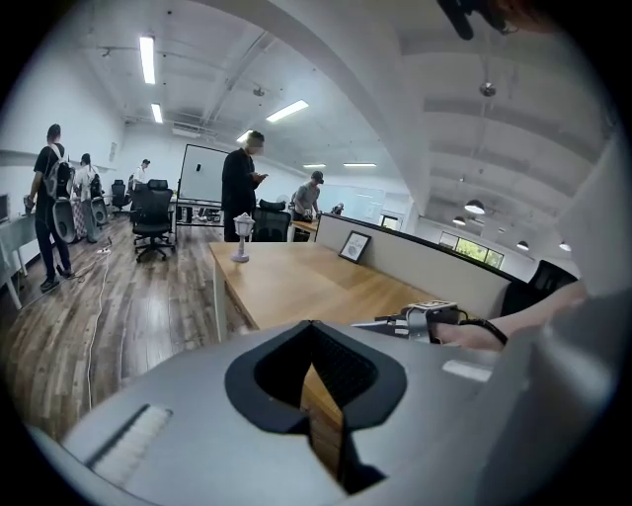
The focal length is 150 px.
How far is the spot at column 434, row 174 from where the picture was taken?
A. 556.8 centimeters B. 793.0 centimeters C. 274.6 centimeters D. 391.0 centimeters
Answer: D
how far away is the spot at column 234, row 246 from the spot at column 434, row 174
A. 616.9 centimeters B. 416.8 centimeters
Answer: A
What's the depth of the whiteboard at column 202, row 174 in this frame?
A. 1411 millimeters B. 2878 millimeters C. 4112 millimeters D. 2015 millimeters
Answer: D
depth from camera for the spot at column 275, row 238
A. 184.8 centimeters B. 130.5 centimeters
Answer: A
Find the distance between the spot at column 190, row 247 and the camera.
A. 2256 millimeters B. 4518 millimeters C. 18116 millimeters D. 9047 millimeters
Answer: A
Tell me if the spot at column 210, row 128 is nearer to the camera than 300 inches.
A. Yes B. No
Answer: A
